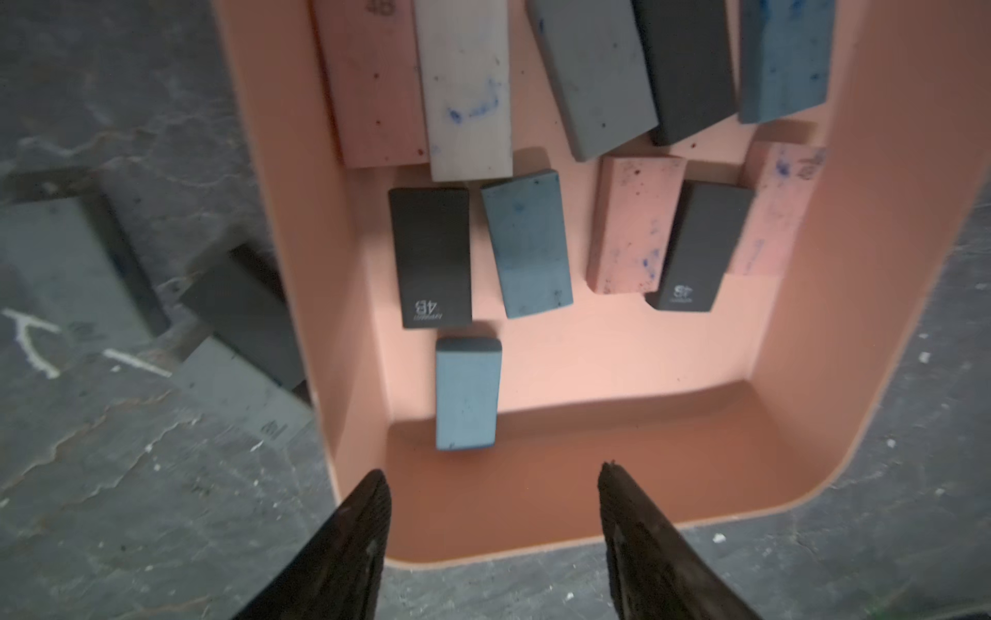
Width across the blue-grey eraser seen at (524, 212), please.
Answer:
2.4 cm
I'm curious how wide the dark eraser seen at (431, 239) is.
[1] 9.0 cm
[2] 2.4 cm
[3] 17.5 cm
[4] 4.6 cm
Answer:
2
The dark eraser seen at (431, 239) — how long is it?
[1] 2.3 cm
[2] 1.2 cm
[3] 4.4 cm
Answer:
3
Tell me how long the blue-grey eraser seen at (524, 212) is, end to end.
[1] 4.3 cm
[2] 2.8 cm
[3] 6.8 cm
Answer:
1
